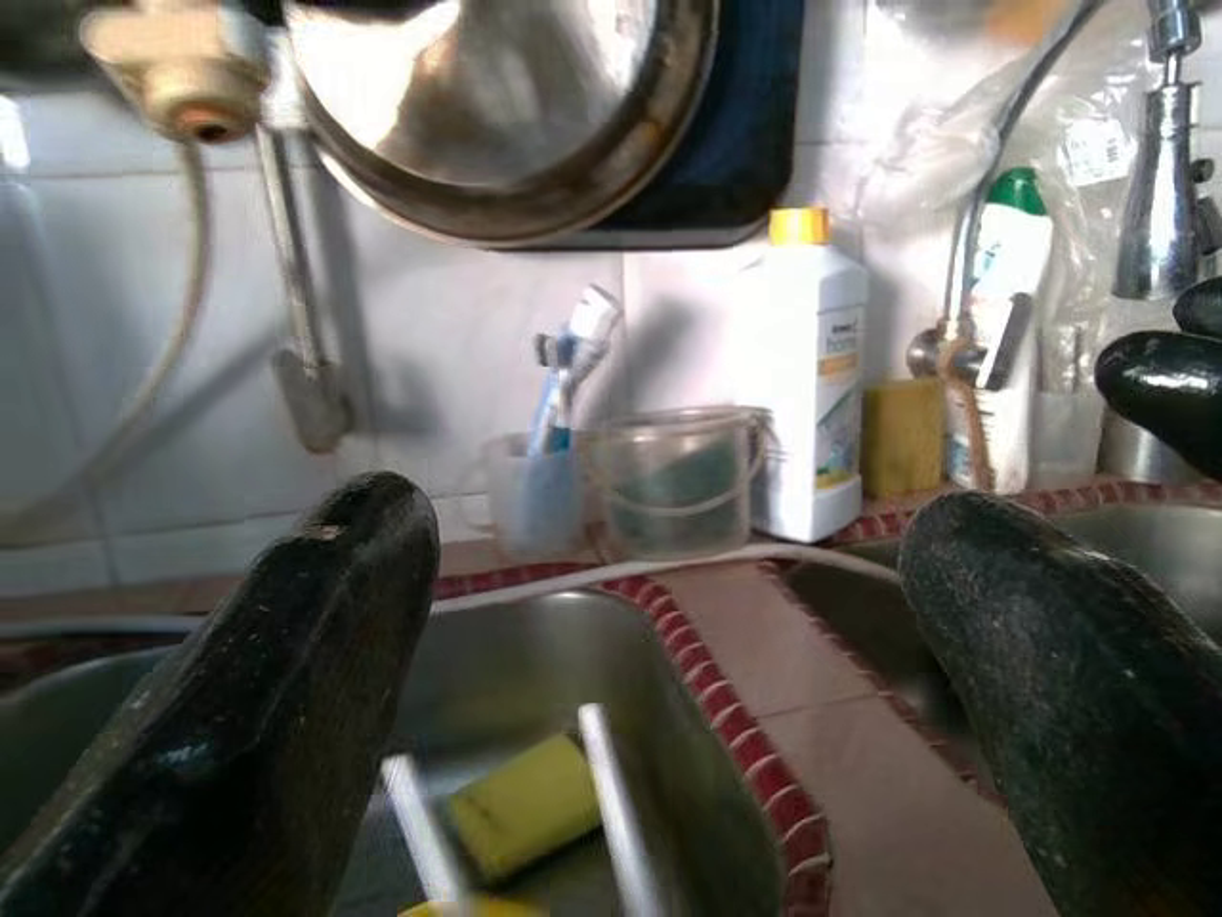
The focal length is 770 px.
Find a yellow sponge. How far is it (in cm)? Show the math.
Position in the image: (537, 803)
Edge pixels: (504, 764), (550, 850)
Apparent size = √((550 − 504)² + (850 − 764)²) = 98 px
Real size ≈ 6.6 cm
Depth = focal length × real size / apparent size = 770 × 6.6 / 98 = 51.9 cm
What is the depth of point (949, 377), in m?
0.602
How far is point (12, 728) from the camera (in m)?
0.434
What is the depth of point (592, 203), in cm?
50.3
